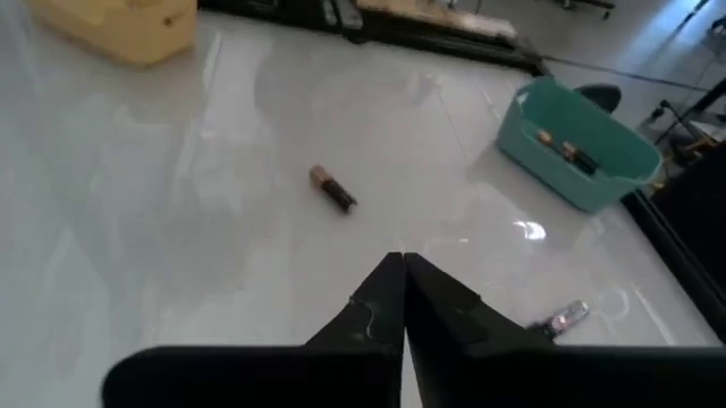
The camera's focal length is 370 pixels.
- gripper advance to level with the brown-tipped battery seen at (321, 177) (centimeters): 20.2
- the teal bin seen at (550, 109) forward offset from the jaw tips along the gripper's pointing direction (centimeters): 36.1
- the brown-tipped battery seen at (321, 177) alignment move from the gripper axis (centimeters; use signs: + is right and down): [-4.8, 3.0]
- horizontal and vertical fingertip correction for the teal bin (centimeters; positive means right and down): [21.2, -1.0]
